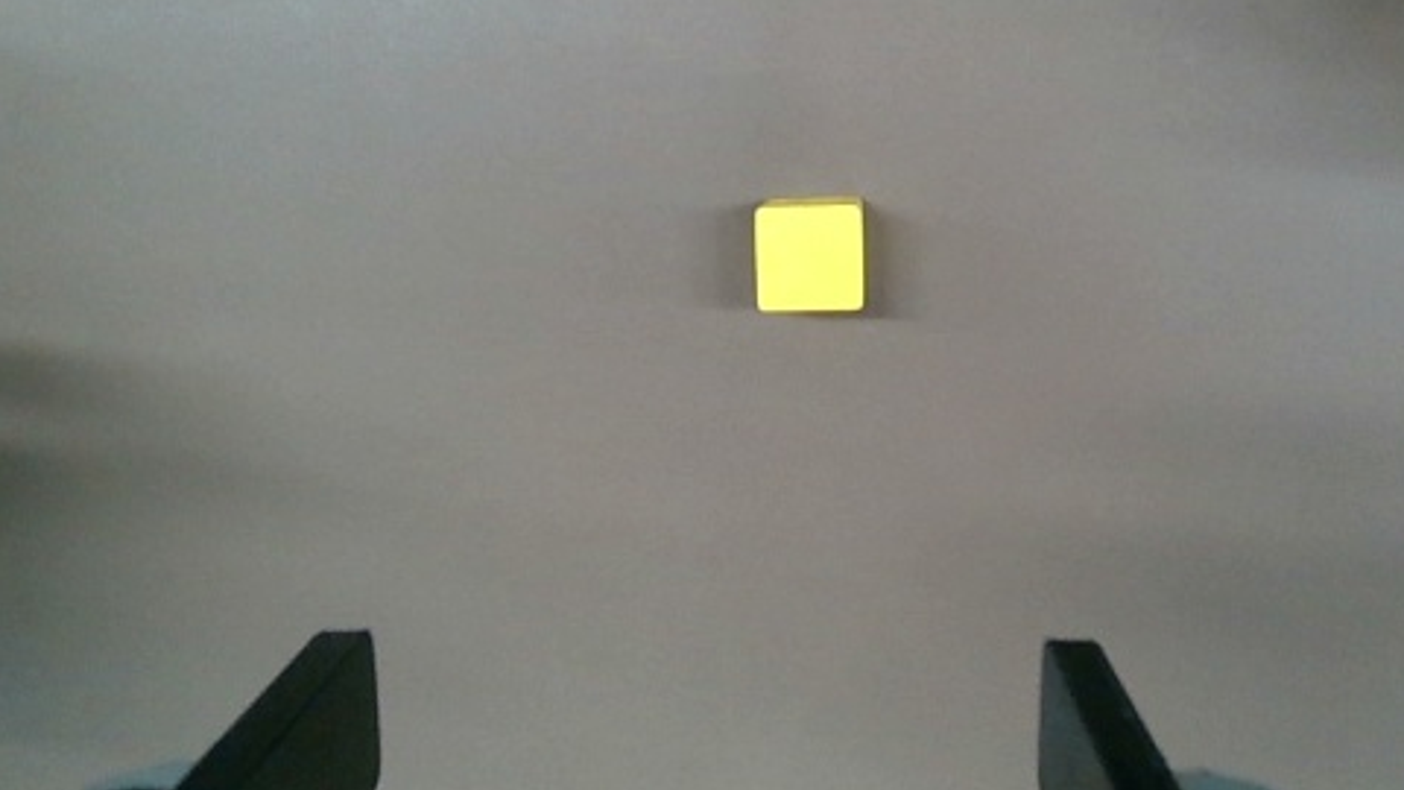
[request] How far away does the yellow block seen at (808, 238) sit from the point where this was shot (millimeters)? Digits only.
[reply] 531
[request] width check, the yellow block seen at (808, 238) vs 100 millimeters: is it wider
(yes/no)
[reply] no
